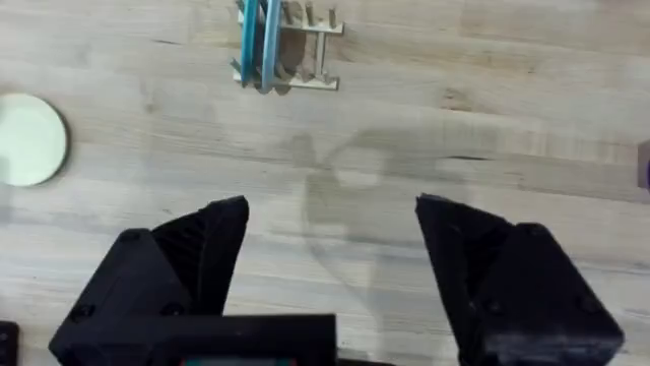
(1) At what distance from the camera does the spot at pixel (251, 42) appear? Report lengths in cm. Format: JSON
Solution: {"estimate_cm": 36.6}
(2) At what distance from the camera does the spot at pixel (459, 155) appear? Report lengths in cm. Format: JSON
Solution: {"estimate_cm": 47.0}
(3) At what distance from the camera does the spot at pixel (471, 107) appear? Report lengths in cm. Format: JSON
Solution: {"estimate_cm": 46.7}
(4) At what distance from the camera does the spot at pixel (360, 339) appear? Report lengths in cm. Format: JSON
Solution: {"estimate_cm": 48.3}
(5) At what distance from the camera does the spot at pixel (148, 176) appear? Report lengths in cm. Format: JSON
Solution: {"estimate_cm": 47.3}
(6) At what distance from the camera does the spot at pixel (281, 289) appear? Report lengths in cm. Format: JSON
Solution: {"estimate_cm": 48.0}
